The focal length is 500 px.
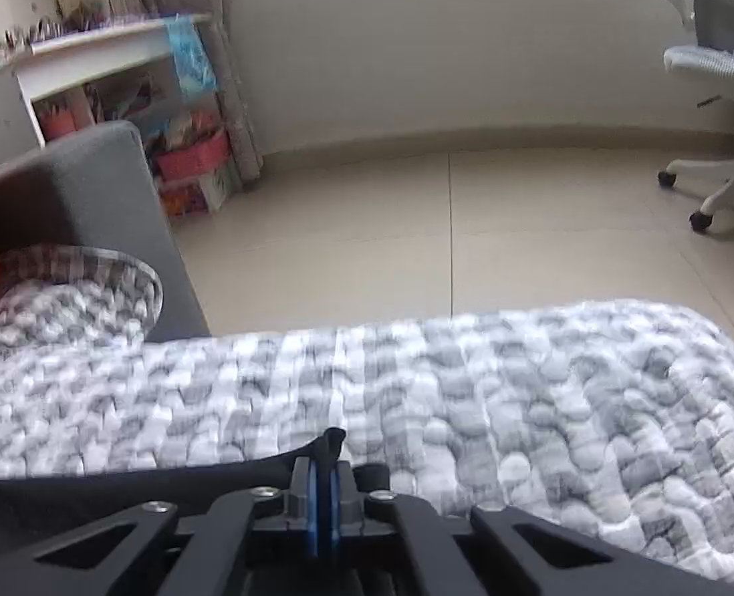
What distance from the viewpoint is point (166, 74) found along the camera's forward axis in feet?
5.59

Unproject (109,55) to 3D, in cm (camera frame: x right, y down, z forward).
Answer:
(-72.4, -73.7, 119.0)

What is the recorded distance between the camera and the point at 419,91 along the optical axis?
1.90 m

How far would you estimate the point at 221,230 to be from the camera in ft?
5.65

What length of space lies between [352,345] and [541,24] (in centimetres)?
191.1

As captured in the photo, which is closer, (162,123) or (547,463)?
(547,463)

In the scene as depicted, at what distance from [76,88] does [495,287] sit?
1.49 m

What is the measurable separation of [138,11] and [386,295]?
1563 mm

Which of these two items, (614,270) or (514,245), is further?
(514,245)

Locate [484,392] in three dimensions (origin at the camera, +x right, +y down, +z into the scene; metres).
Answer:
(0.058, 0.045, 0.236)

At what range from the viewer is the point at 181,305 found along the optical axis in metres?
0.72

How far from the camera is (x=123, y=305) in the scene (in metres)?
0.54

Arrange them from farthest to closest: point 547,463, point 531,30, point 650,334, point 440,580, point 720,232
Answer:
point 531,30 → point 720,232 → point 650,334 → point 547,463 → point 440,580

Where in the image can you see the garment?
(85, 508)

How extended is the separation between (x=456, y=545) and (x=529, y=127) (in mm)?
2077

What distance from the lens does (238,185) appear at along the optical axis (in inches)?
80.68

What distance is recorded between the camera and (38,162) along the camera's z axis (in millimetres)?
492

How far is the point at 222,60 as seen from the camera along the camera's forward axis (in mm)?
1767
